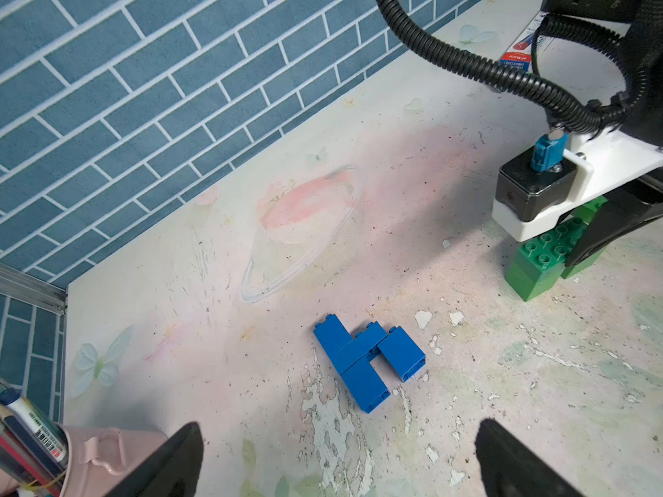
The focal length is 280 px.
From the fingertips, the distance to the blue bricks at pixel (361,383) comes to 19.2 cm.
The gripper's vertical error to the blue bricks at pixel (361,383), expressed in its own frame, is 13.4 cm down.
